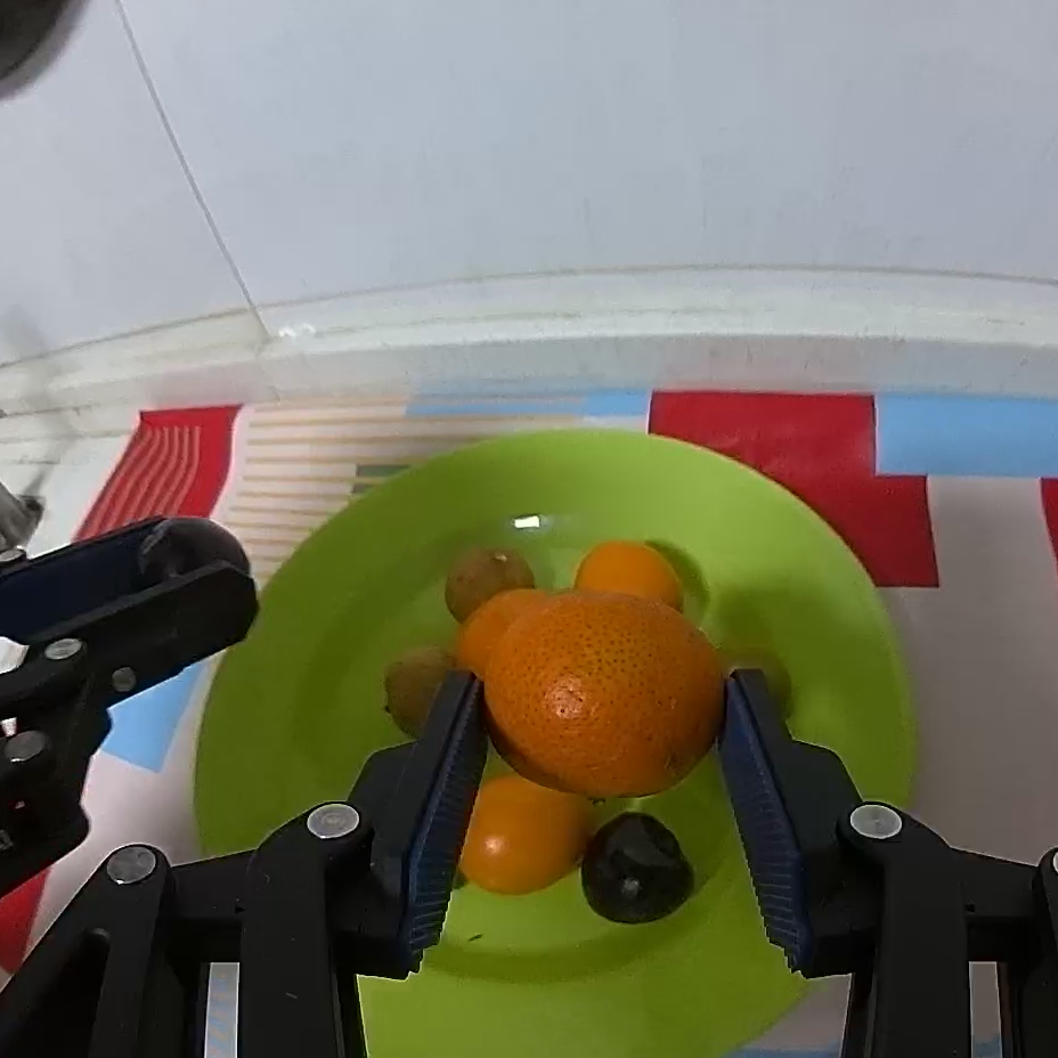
Query: A point further along the ray from the faucet past the dark fruit at (x=633, y=875) lies on which side of the dark fruit at (x=633, y=875), left or right?
(a) left
(b) right
Result: (b) right
Query: Imagine arms parked at each side of the frame. Which arm, left or right, would need to stretch less to reach the faucet?
(a) left
(b) right
Result: (a) left
Query: If the faucet and the dark fruit at (x=633, y=875) were lined up directly in front of the lens without changing how far each is from it, which would be at least partly hidden, the faucet or the dark fruit at (x=633, y=875)?
(a) the dark fruit
(b) the faucet
Result: (b) the faucet
Query: Judging sizes from this photo as if everything were the same distance away, would you overestimate or underestimate the size of the dark fruit at (x=633, y=875) relative to the faucet?
(a) overestimate
(b) underestimate
Result: (a) overestimate
